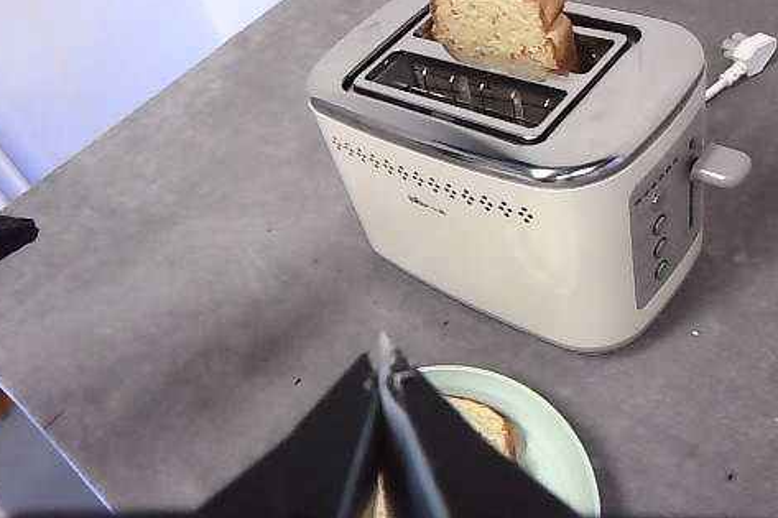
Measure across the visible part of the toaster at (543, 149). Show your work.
Actual size ≈ 28.5 cm
Edges: (343, 40), (702, 236)
Apparent size = √((702 − 343)² + (236 − 40)²) = 409 px
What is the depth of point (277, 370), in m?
0.586
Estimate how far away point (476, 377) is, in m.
0.517
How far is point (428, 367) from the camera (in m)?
0.545
